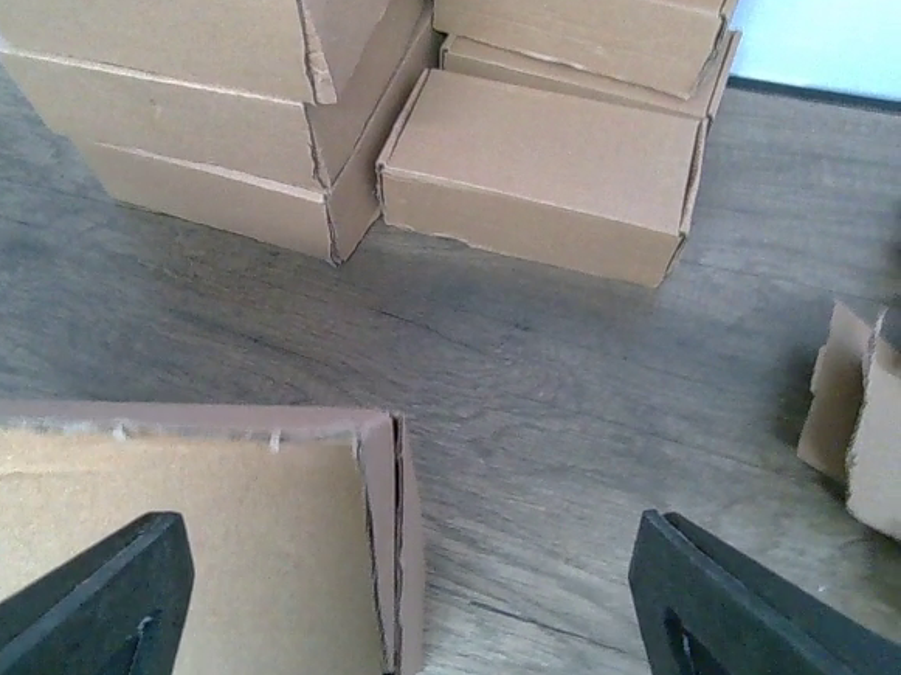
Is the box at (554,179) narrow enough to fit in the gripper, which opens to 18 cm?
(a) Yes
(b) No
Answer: a
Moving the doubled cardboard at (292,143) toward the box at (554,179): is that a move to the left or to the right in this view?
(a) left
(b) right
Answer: b
